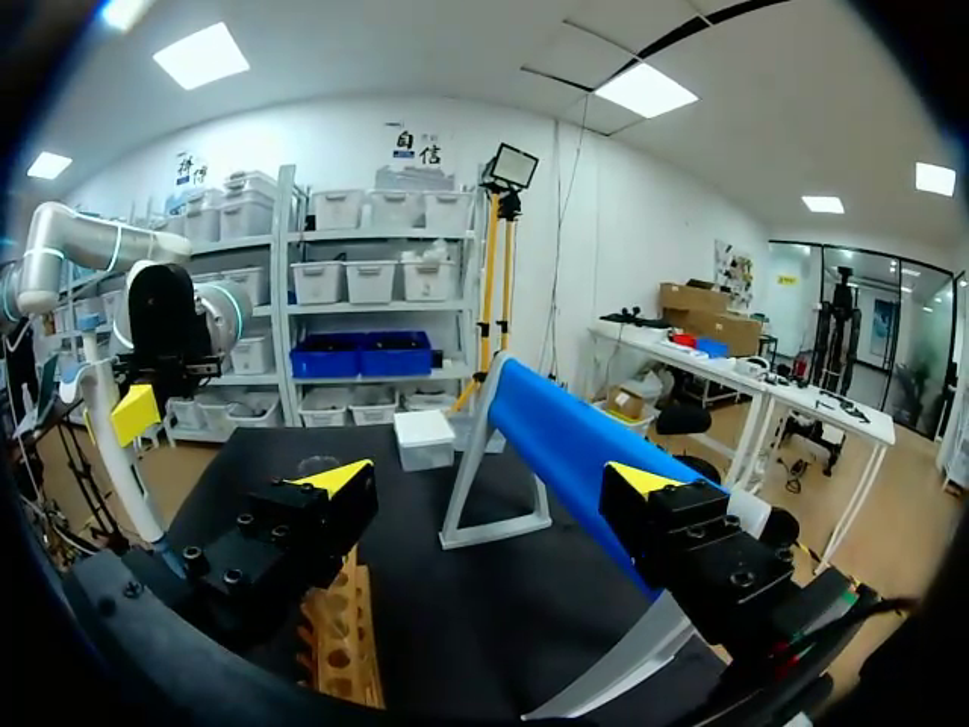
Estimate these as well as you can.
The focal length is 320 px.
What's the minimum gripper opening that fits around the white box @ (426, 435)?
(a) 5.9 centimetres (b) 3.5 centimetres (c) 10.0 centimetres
c
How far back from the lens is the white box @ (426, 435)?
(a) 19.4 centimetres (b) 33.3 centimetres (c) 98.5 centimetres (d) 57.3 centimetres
d
